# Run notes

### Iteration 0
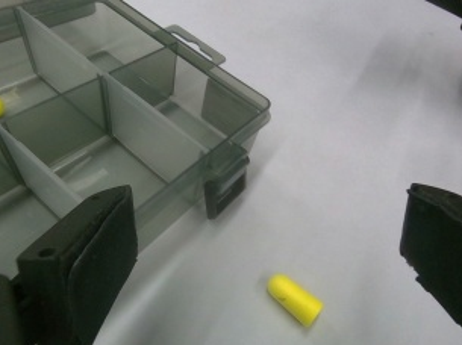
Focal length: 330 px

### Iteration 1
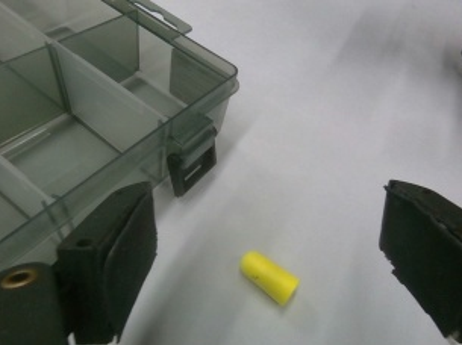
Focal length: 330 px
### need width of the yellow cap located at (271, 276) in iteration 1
0.012 m

